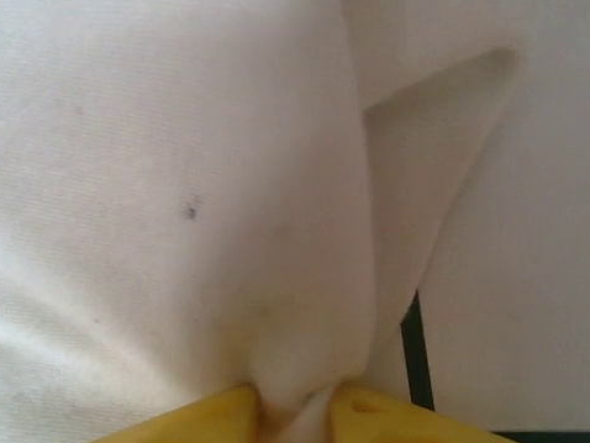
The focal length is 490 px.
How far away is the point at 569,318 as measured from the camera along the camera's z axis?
0.08 meters

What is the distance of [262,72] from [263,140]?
0.01 metres

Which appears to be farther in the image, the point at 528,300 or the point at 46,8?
the point at 46,8

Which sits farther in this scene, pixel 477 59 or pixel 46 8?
pixel 46 8

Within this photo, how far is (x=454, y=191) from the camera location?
85mm

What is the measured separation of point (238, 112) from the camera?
0.307 feet

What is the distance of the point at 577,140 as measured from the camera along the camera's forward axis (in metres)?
0.08

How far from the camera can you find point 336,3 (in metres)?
0.09

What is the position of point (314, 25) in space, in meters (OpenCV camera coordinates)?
(0.003, -0.035, 0.088)

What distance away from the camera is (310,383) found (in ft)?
0.30

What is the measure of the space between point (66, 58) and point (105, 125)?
0.02 metres

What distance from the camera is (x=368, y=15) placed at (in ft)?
0.28

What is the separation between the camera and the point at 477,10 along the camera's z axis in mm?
81

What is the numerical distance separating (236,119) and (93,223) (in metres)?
0.04

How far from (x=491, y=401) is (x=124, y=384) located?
0.07m

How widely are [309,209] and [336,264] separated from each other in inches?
0.45

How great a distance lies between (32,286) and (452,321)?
91 millimetres

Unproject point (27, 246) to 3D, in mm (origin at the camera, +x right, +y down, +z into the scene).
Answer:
(-61, 6, 108)

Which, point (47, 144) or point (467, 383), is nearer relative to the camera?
point (467, 383)

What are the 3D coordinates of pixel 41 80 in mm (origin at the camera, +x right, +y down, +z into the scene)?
(-57, -31, 107)

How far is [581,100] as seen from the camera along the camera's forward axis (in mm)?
78
